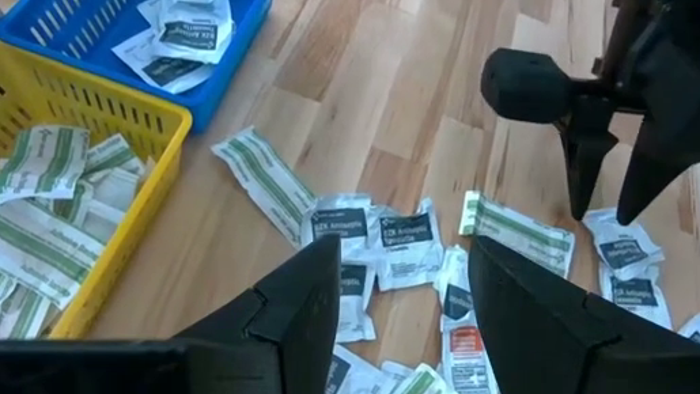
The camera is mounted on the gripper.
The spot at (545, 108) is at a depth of 24.1 centimetres.
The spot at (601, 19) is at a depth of 41.2 centimetres.
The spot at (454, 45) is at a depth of 36.4 centimetres.
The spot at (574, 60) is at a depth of 38.4 centimetres.
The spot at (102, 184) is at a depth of 24.6 centimetres.
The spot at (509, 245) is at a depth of 30.1 centimetres.
